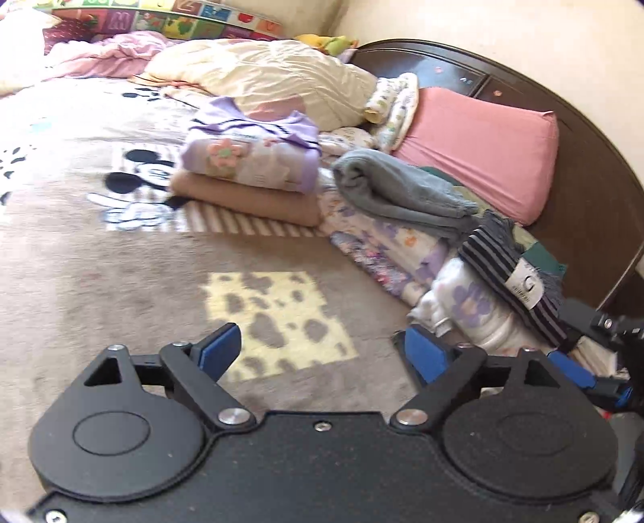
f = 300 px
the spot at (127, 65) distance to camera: 32.4 inches.
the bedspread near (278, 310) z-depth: 12.6 inches.
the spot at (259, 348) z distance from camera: 10.7 inches.
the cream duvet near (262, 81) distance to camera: 28.9 inches.
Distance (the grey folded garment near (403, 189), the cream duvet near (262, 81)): 23.5 inches.
